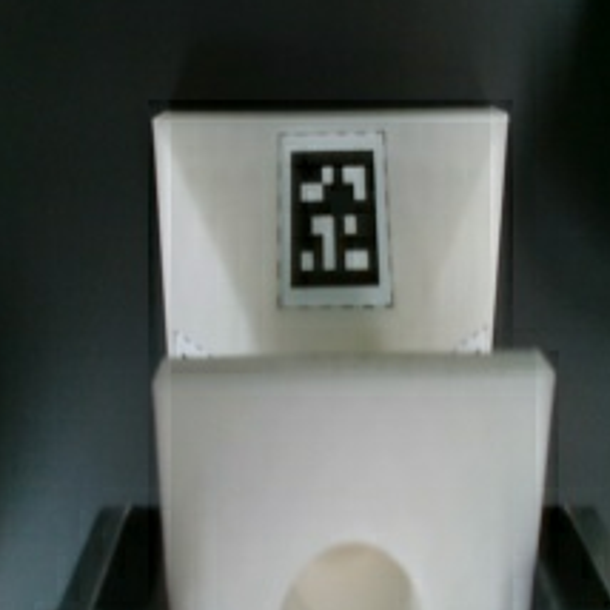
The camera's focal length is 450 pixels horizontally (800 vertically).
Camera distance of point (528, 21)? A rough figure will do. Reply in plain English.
Point (528, 21) lies at roughly 115 mm from the camera.
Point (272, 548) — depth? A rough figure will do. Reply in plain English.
The depth of point (272, 548) is 68 mm.
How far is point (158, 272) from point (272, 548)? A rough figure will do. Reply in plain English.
The estimated distance from point (272, 548) to point (158, 272) is 72 mm.
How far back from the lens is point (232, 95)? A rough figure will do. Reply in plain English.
In this image, the depth of point (232, 95) is roughly 118 mm.
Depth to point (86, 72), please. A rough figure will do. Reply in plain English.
The picture puts point (86, 72) at a depth of 117 mm.
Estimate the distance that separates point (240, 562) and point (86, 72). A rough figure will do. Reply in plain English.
Going straight from point (240, 562) to point (86, 72) covers 87 mm.
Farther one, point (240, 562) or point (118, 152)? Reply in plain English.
When point (240, 562) and point (118, 152) are compared by camera distance, the farther is point (118, 152).
